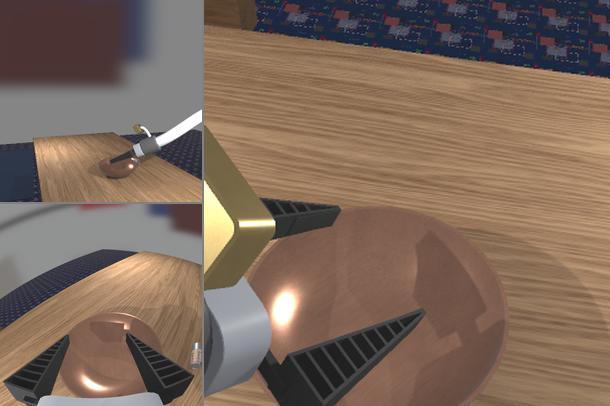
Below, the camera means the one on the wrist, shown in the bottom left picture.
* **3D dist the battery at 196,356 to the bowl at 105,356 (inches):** 7
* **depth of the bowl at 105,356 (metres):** 0.21
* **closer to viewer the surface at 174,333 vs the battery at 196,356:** battery at 196,356
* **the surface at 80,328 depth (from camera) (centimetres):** 23
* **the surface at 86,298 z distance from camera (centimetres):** 39
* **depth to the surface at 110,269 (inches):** 22
